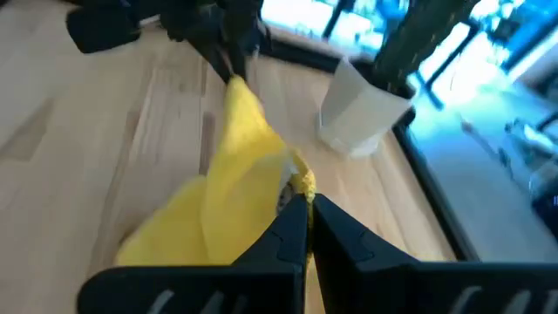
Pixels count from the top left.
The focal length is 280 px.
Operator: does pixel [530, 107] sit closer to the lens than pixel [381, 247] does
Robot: no
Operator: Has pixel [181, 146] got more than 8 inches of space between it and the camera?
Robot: yes
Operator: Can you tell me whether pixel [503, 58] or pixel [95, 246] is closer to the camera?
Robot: pixel [95, 246]
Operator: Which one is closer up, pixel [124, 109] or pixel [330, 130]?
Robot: pixel [124, 109]
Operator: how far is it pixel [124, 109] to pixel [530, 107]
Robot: 179.7 inches
